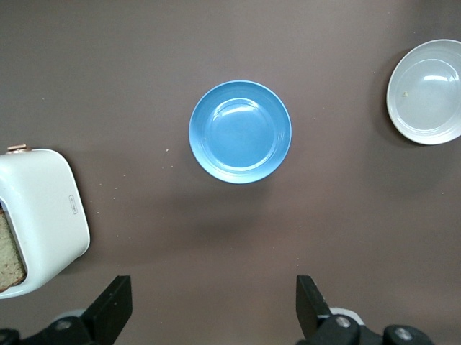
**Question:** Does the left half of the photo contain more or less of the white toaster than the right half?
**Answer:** more

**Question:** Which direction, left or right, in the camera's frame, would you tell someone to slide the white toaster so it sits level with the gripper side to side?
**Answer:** right

